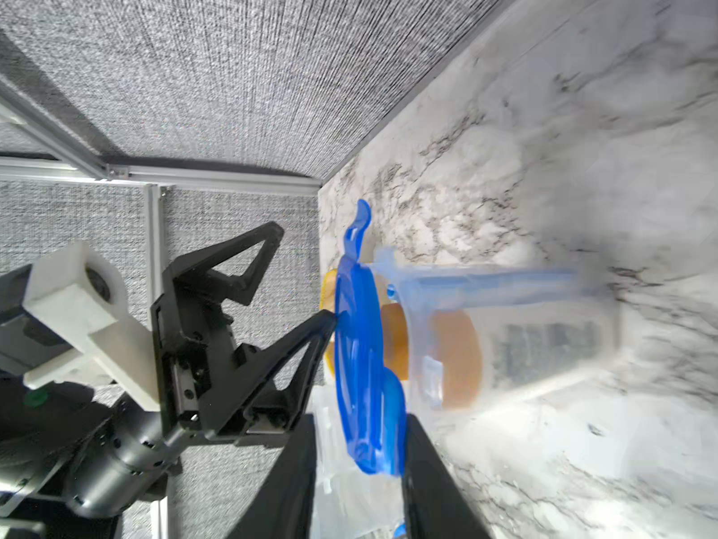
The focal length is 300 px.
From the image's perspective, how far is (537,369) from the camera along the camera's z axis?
152mm

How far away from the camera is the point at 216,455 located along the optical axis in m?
0.780

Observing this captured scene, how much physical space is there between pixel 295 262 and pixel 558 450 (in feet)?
2.405

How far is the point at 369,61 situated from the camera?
0.353 meters

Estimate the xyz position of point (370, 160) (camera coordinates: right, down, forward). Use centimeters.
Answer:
(1.8, -16.3, 47.8)

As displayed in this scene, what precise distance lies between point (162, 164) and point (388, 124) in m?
0.602

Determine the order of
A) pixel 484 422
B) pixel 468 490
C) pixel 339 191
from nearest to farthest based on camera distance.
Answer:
pixel 484 422 < pixel 468 490 < pixel 339 191

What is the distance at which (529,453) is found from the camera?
0.232m

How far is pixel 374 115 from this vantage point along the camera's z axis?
47.1cm

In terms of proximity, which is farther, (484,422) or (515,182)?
(484,422)

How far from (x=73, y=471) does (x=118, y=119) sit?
53.2 centimetres

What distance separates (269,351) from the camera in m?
0.163

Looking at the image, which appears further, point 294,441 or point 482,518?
point 482,518

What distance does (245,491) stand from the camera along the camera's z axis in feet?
2.656

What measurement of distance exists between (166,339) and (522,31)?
1.030 ft

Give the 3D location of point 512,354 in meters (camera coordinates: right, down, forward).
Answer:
(0.074, 0.038, 0.146)

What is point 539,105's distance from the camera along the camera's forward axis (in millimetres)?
210
